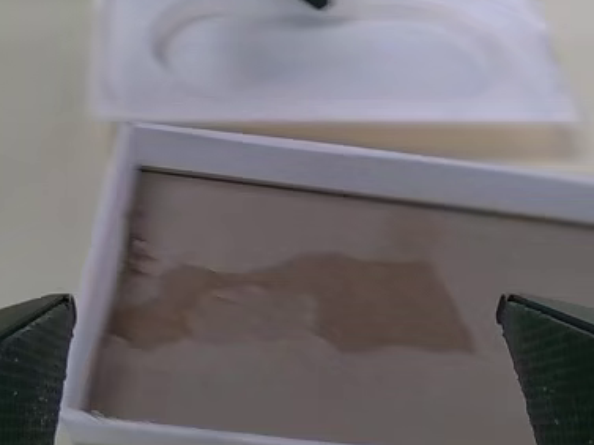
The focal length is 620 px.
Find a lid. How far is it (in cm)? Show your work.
Location: (202, 43)
Edges: (95, 40), (547, 40)
Span in pixels = 547 - 95 = 452 px
True span ≈ 18.7 cm
Depth = focal length × true span / span in pixels = 620 × 18.7 / 452 = 25.7 cm
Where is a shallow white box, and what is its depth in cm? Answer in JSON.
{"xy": [262, 161], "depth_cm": 20.7}
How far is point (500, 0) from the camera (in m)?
0.27
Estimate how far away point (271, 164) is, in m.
0.21
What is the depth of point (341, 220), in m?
0.20
